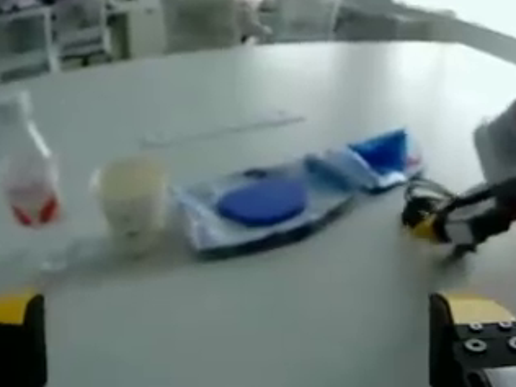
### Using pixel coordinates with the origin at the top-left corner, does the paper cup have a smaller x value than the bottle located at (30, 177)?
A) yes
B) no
B

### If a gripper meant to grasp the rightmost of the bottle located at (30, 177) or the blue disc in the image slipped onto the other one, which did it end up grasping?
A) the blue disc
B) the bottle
B

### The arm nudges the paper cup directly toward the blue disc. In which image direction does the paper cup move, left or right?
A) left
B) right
B

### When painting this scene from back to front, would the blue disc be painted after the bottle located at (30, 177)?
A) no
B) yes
A

